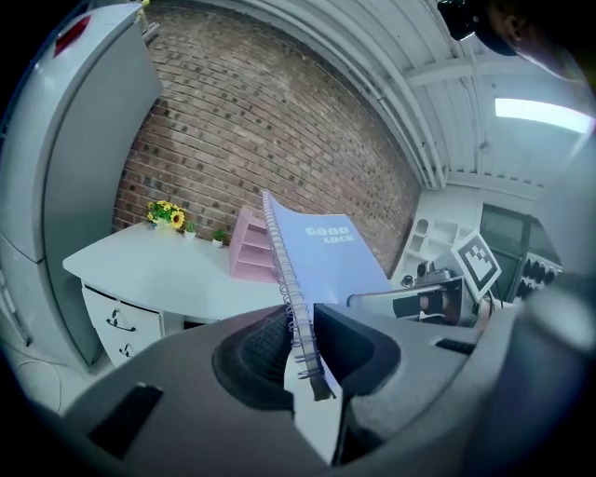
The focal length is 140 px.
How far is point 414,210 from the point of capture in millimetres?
2120

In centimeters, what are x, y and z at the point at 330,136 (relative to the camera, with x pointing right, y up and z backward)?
(24.4, 79.9, -97.2)

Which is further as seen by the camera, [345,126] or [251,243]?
[345,126]

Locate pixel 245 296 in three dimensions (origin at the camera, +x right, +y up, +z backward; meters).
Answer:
(-0.194, -0.216, -0.461)

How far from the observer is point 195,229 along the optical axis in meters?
0.73

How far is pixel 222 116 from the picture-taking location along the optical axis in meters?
0.61

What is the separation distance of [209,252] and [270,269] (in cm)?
33.2

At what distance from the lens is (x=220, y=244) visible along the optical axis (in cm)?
73.7

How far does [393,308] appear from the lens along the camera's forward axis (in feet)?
0.36

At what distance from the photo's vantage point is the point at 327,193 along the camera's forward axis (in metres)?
1.10

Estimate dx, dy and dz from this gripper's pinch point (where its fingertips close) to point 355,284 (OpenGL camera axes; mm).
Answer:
(67, -12, -66)

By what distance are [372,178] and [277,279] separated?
1.37 metres

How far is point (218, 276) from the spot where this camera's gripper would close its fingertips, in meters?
0.52

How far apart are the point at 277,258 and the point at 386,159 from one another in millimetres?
1860

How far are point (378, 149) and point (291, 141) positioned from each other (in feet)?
3.46

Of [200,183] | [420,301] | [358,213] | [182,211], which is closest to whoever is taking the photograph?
[420,301]

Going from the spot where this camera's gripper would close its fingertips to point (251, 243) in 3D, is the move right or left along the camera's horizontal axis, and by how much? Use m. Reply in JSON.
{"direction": "left", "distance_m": 0.196}

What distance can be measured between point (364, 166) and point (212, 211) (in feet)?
4.49

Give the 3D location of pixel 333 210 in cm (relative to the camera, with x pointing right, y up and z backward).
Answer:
(29.5, 22.7, -118.2)

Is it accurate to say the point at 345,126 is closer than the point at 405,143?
Yes

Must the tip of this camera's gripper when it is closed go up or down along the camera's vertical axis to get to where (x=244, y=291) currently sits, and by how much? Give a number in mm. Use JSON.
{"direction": "down", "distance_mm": 153}

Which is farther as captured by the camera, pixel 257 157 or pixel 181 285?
pixel 257 157

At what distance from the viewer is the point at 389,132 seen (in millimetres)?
1307

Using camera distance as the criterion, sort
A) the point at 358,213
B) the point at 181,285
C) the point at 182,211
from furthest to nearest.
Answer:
the point at 358,213 → the point at 182,211 → the point at 181,285

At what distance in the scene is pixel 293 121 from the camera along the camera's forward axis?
0.81 meters

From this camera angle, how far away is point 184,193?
648mm

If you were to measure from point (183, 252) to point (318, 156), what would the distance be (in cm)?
104.4
